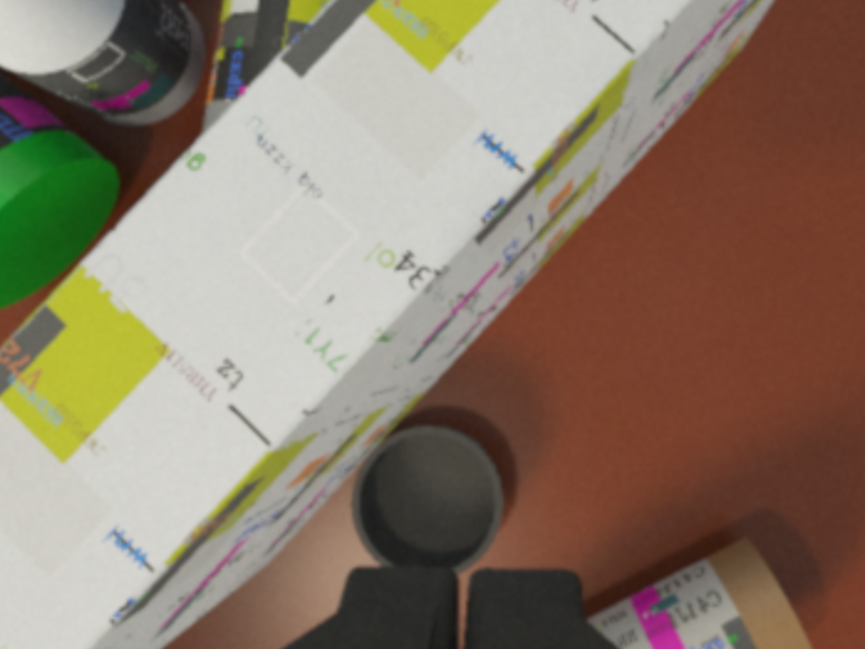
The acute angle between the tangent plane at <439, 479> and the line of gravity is 90°.
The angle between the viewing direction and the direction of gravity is 7°.
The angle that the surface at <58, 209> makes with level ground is 90°.
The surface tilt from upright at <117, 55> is 0°.
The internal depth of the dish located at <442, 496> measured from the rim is 1.6 centimeters.
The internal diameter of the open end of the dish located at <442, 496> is 4.6 centimeters.
